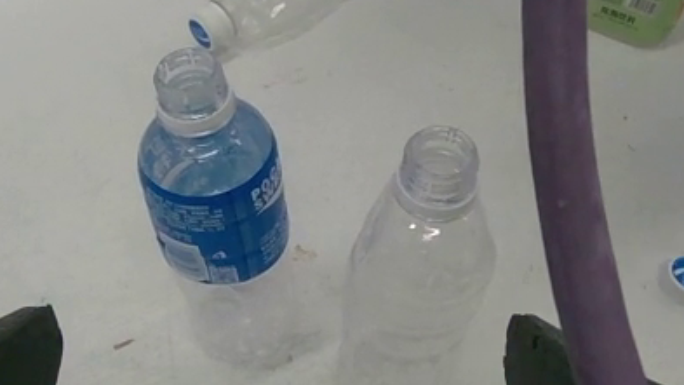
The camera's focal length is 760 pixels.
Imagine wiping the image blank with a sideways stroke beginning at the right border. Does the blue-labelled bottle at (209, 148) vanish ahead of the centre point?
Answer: no
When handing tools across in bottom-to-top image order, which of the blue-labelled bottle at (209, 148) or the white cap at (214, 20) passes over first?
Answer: the blue-labelled bottle
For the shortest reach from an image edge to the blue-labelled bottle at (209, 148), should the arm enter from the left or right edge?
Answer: left
